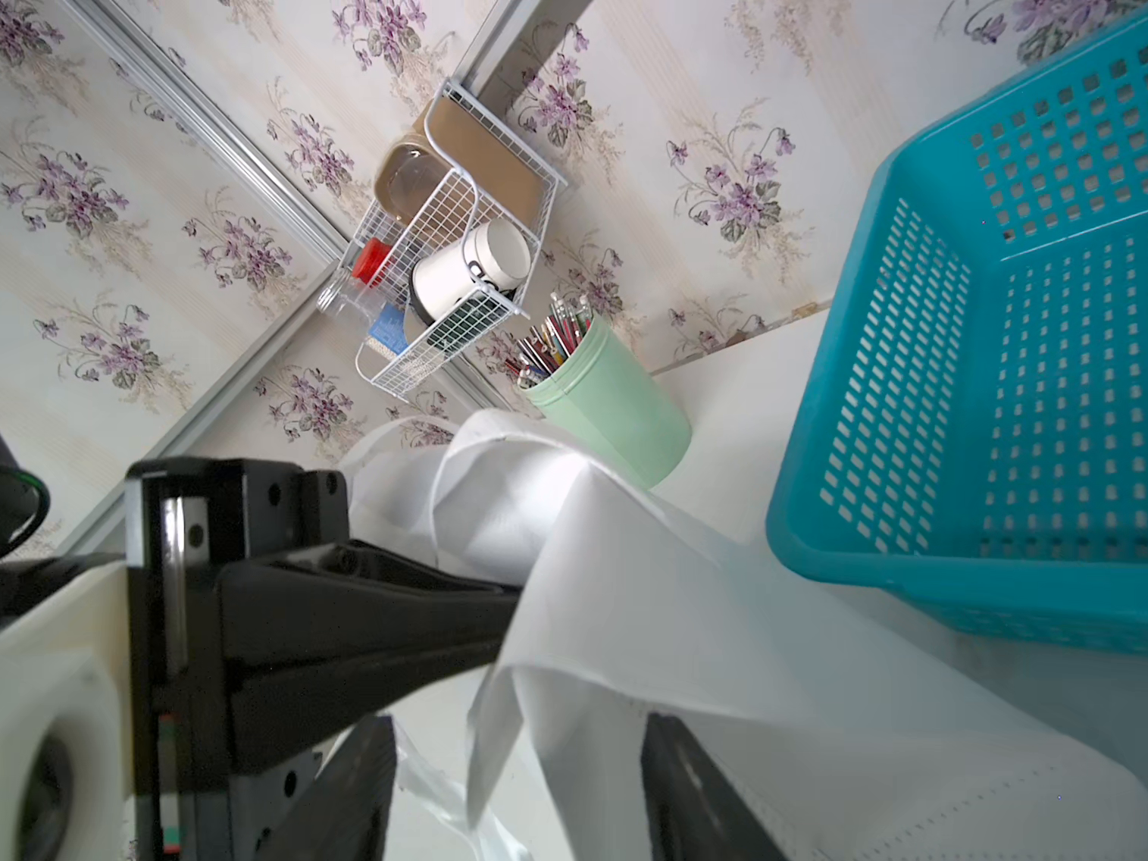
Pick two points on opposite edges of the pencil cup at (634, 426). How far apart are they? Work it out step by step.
Real size ~ 15.3 cm
Edges: (566, 358), (673, 466)
Apparent size = sqrt((673 - 566)**2 + (466 - 358)**2) = 152 px
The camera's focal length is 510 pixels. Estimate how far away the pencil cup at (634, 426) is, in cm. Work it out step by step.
Distance = focal length * real size / apparent size = 510 * 15.3 / 152 = 51.3 cm
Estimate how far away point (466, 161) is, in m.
0.496
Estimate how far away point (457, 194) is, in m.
0.512
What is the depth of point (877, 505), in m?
0.267
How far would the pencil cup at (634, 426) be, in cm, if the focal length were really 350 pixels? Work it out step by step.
Distance = focal length * real size / apparent size = 350 * 15.3 / 152 = 35.2 cm
